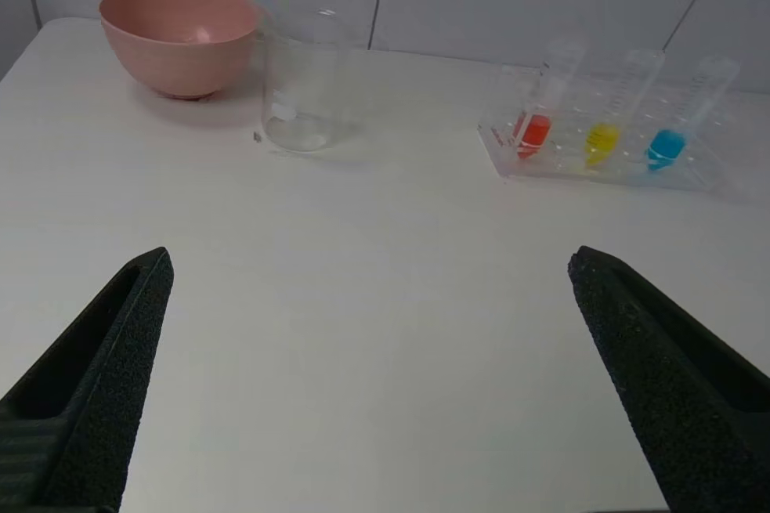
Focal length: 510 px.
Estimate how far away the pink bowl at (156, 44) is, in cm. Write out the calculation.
Physical size ≈ 12.5 cm
Edges: (113, 49), (251, 49)
Apparent size = 251 - 113 = 138 px
Distance from the camera = focal length * physical size / apparent size = 510 * 12.5 / 138 = 46.2 cm
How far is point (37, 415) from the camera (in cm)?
7.5
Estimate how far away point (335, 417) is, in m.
0.302
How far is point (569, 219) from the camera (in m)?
0.449
